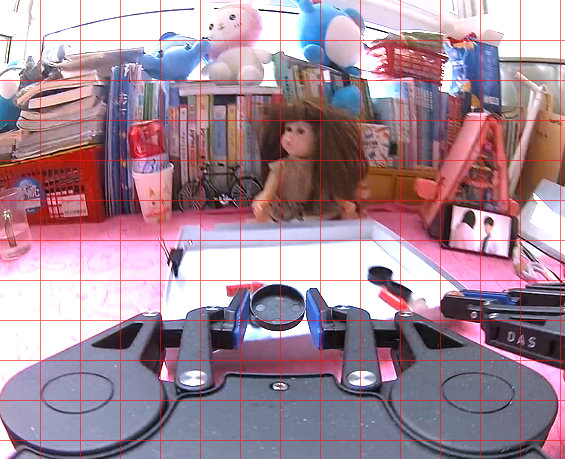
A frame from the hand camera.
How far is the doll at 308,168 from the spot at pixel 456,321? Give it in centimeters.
34.0 centimetres
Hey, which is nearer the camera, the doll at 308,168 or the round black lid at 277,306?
the round black lid
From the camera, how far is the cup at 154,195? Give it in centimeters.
45.5 centimetres
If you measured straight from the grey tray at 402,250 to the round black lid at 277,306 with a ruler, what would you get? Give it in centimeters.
27.6 centimetres
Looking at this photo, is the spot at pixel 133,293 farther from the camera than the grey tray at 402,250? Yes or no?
no
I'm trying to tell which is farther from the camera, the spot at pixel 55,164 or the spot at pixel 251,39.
the spot at pixel 251,39
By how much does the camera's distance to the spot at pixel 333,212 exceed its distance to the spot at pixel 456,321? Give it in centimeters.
24.4 centimetres
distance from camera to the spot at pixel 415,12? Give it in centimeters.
61.8 centimetres
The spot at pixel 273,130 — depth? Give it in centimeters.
49.6 centimetres
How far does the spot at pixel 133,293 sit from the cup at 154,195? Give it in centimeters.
22.1 centimetres
